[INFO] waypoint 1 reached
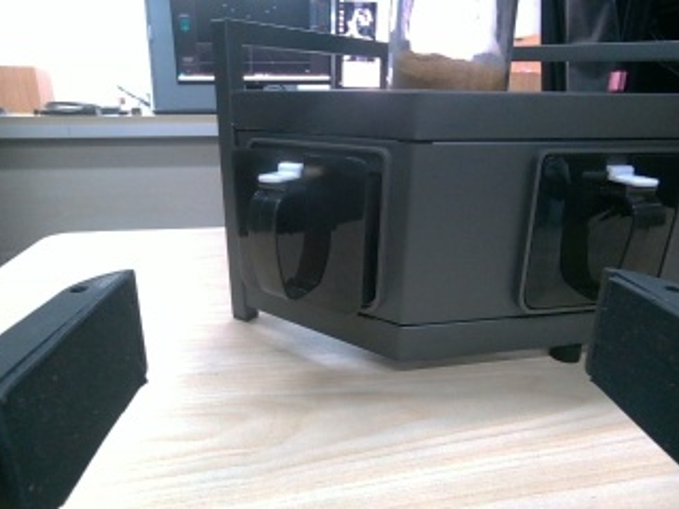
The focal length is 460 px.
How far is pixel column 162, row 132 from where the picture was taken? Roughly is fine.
Approx. 1453 millimetres.
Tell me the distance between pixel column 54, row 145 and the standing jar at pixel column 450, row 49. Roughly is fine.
Approx. 1504 millimetres.
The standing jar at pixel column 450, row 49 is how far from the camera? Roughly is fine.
Approx. 230 millimetres.
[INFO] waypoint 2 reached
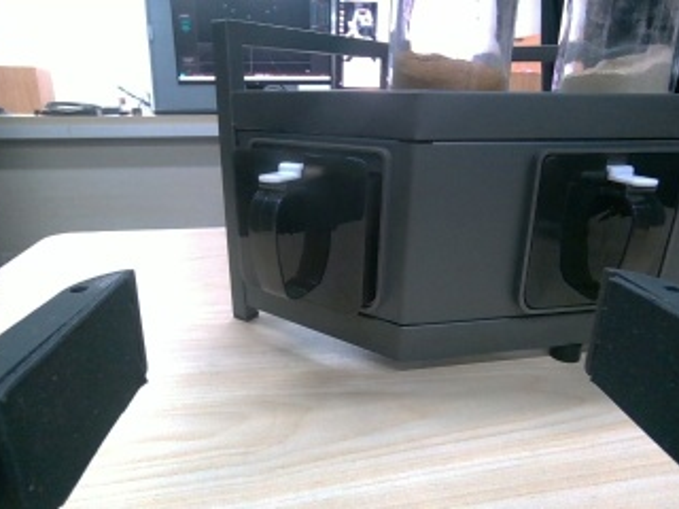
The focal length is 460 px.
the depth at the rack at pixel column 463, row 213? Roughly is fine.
Approx. 186 millimetres.
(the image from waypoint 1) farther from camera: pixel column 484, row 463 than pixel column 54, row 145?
No.
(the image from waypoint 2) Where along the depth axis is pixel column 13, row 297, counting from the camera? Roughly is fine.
Approx. 278 millimetres.
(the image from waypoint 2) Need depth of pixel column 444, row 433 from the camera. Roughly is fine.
Approx. 169 millimetres.
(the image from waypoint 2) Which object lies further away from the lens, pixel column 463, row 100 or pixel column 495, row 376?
Pixel column 495, row 376.
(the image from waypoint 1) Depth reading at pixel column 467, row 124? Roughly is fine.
Approx. 175 millimetres.
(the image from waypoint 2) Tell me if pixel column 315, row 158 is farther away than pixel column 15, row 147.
No.
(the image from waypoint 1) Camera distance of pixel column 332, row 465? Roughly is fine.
Approx. 151 millimetres.
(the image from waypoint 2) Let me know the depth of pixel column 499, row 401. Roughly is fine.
Approx. 191 millimetres.
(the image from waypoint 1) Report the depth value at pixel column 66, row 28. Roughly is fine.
Approx. 3180 millimetres.
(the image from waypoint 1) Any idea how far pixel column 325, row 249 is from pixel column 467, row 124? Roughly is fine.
Approx. 73 millimetres.
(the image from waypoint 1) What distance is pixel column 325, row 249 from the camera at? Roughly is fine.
Approx. 189 millimetres.
